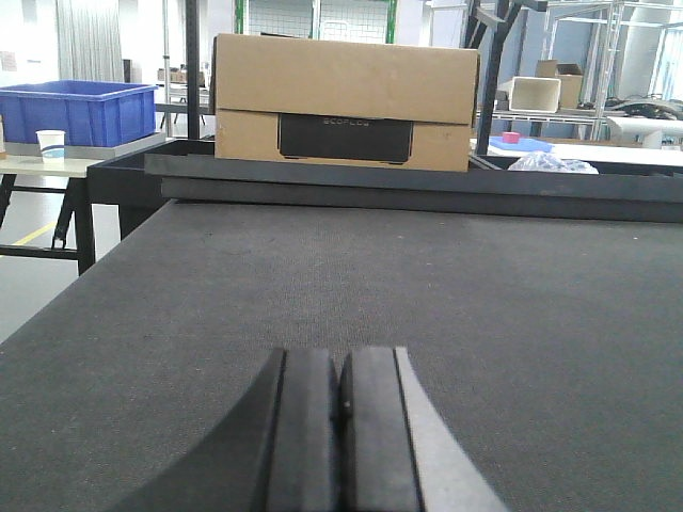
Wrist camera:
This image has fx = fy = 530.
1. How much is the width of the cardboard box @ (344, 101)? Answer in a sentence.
I'd say 8.1 in.
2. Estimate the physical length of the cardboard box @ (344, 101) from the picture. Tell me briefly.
17.8 in or so.
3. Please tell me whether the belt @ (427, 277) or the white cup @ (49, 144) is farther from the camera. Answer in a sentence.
I'd go with the white cup.
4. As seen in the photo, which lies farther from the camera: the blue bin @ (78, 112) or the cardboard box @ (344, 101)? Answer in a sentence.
The blue bin is more distant.
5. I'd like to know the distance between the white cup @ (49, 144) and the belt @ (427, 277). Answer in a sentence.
They're about 45.0 in apart.
